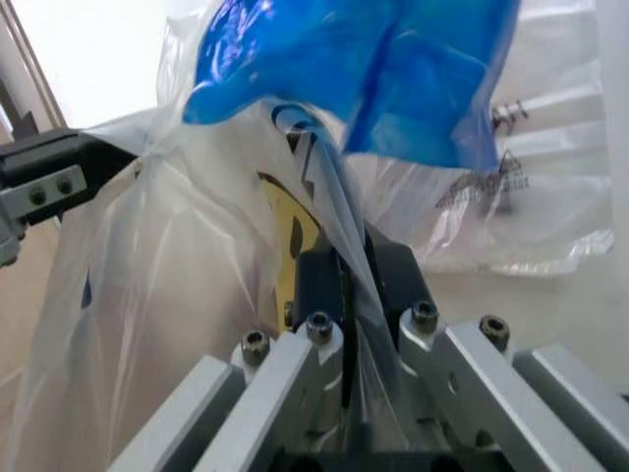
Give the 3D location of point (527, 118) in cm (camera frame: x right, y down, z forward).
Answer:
(20.9, -8.7, 30.6)

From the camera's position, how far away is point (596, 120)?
280 mm

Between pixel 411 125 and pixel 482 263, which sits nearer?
pixel 411 125

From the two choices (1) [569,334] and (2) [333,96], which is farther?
(1) [569,334]

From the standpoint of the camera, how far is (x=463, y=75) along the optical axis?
115 millimetres

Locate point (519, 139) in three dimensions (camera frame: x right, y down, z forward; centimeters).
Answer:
(20.6, -7.4, 31.4)

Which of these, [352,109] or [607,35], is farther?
[607,35]

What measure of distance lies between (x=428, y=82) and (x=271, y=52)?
0.056 metres

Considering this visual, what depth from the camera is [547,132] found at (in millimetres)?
299

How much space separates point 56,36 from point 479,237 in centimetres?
85.7

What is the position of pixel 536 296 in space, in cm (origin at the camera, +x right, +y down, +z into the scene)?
(27.7, 5.4, 39.1)

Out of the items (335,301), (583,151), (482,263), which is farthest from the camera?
(482,263)

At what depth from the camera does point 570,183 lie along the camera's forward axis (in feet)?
0.979

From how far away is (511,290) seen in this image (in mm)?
403

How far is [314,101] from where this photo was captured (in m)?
0.114

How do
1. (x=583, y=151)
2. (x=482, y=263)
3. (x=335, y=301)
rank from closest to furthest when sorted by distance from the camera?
(x=335, y=301) → (x=583, y=151) → (x=482, y=263)

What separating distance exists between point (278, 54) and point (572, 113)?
1.007ft

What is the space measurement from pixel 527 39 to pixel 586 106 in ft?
0.222

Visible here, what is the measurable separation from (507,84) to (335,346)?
31.9 centimetres

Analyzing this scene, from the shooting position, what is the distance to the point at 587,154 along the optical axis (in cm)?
28.8

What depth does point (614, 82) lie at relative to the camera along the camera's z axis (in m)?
0.298

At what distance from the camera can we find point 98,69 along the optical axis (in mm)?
643

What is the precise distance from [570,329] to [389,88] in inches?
16.23
